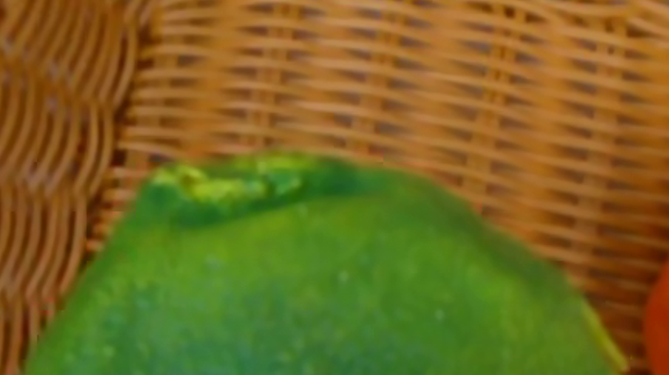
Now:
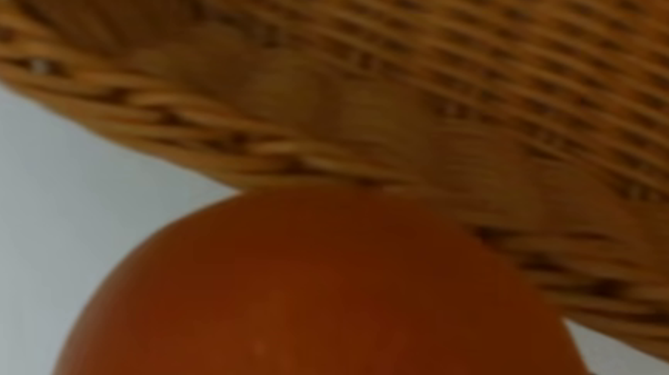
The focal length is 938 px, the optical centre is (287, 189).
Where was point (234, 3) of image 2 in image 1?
out of view
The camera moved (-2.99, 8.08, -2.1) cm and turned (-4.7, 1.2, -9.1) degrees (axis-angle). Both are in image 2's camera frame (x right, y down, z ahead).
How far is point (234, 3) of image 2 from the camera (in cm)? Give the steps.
Match in image 1: out of view, so can't triangulate
Depth ≈ 21.3 cm
